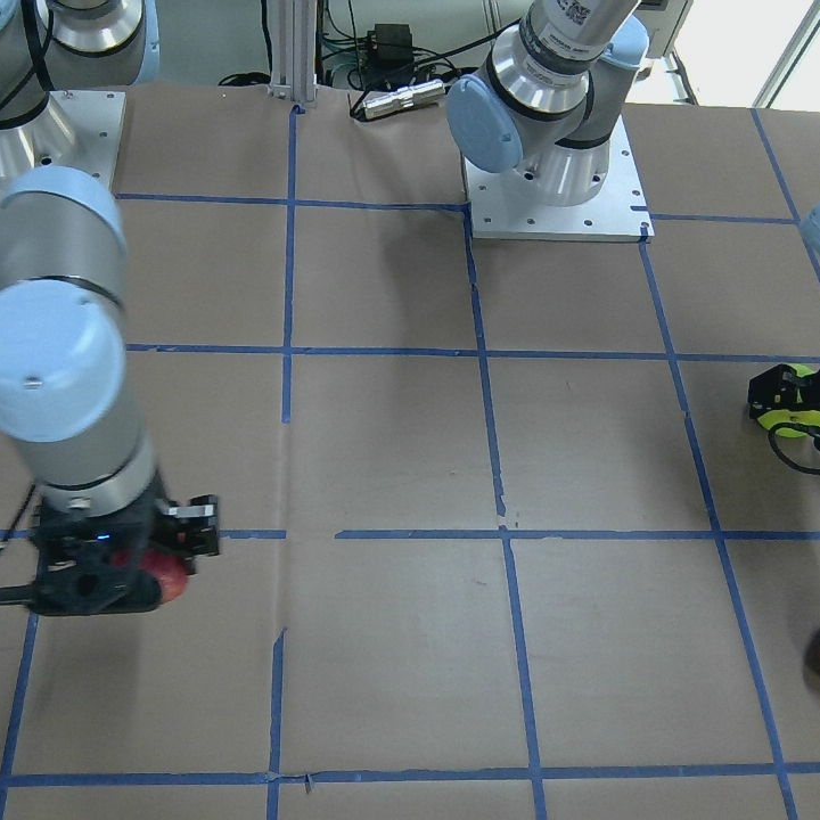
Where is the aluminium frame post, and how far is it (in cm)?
(294, 23), 109.1 cm
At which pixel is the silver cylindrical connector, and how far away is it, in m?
(423, 95), 1.186 m
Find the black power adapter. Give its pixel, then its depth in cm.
(388, 63), 225.6 cm
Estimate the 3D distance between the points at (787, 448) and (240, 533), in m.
0.64
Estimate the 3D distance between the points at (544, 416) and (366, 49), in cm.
169.3
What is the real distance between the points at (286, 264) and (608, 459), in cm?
46.9
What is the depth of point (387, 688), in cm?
77.7
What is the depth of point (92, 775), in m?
0.73
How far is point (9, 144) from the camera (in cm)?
101.9
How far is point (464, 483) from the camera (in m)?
0.90
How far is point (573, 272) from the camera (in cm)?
104.8
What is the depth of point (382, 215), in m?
1.09
